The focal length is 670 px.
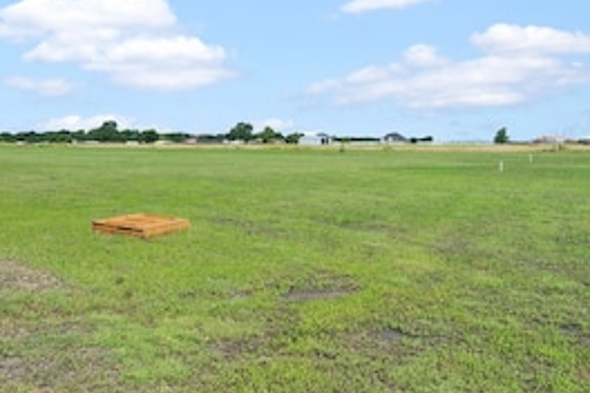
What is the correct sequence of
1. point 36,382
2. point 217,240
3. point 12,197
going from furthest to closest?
point 12,197
point 217,240
point 36,382

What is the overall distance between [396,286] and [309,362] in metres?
2.61

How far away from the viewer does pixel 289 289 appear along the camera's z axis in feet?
21.8

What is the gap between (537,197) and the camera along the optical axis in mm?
17356

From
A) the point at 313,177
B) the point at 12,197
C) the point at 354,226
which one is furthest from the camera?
the point at 313,177

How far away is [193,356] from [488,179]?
20.4m

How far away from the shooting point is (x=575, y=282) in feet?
25.5

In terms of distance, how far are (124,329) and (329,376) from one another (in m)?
1.56

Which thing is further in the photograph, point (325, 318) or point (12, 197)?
point (12, 197)

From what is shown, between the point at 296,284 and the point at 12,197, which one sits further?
the point at 12,197

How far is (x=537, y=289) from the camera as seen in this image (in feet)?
24.1

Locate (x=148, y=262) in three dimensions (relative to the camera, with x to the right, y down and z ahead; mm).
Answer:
(-1645, 743, 7371)

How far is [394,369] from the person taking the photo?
4598 millimetres

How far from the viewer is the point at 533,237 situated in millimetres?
10795

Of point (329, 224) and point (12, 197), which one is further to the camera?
point (12, 197)

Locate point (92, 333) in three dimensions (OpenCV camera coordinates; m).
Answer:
(-1.48, 1.01, 4.75)

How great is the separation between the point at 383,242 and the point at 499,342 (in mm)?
4423

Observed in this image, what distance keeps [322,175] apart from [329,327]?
19.0m

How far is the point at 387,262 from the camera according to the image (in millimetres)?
8294

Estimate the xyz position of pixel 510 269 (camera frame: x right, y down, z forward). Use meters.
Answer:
(2.25, 0.77, 8.31)

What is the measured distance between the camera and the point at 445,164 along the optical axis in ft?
120

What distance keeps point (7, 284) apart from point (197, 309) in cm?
190

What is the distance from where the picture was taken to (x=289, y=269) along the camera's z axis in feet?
24.7
